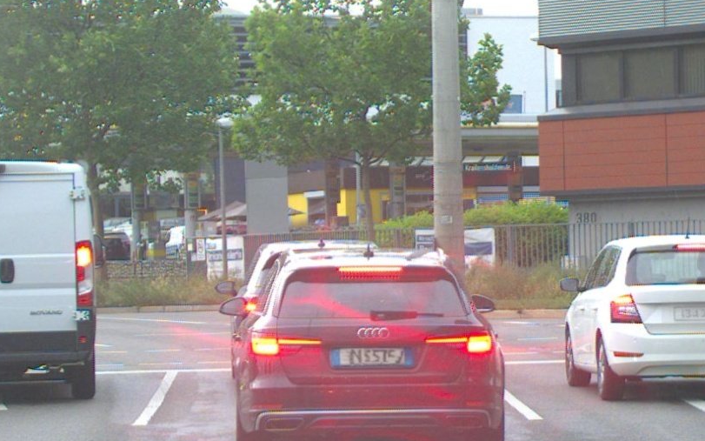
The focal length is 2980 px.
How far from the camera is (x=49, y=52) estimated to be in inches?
2704

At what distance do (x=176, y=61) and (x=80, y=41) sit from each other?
2.45 meters

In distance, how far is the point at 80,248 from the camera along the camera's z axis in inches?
1082

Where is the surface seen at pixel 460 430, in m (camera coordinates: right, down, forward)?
(0.71, 1.38, 19.63)

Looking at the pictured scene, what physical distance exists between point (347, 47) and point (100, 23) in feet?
29.1

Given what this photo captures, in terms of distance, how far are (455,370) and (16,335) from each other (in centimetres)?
928

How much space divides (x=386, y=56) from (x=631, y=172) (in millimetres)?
14150

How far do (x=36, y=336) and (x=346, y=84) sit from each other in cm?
3561

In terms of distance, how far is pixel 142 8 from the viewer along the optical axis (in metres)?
70.4

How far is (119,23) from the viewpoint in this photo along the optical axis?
69065mm

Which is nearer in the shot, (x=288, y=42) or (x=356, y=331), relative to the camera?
(x=356, y=331)

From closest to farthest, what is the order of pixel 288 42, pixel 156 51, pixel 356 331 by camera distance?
pixel 356 331 → pixel 288 42 → pixel 156 51

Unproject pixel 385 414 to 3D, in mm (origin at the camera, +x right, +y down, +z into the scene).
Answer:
(209, 1226, 18946)

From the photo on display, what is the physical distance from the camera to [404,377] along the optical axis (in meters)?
18.9

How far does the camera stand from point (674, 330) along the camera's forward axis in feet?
84.5

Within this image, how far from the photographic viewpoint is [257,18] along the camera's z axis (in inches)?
2771

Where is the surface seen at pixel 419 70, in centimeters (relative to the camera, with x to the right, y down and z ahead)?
(139, -310, 6193)

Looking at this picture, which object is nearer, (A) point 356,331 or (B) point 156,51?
(A) point 356,331

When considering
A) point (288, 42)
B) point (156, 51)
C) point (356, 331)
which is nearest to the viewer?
point (356, 331)

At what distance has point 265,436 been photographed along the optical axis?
19.5 metres

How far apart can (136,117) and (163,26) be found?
4613 mm

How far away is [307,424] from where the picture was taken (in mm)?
19181
